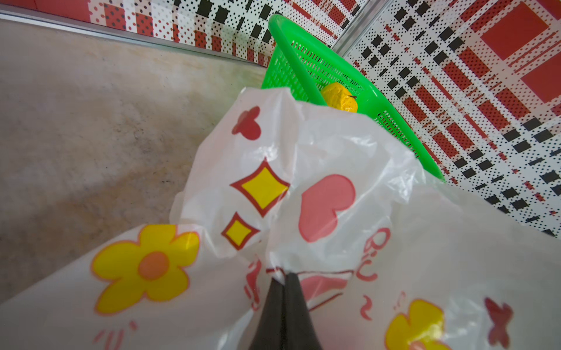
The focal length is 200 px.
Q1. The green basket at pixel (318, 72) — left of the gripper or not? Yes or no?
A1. No.

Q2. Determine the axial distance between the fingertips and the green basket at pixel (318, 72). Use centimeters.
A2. 33.4 centimeters.

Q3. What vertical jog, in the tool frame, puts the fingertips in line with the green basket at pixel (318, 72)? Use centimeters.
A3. 8.0 centimeters up.

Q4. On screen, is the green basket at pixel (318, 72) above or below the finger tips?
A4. Above.

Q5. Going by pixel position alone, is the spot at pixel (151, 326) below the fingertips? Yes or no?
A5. Yes.

